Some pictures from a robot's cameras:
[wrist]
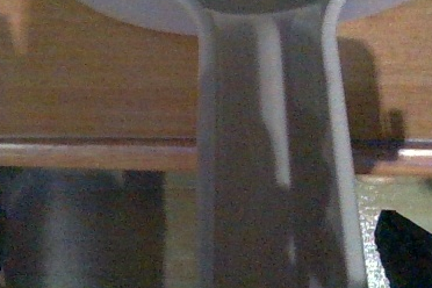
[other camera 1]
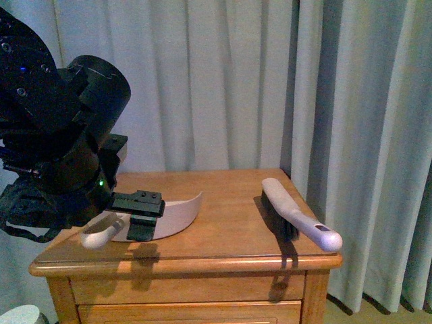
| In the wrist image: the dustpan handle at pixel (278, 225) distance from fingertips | 2cm. |
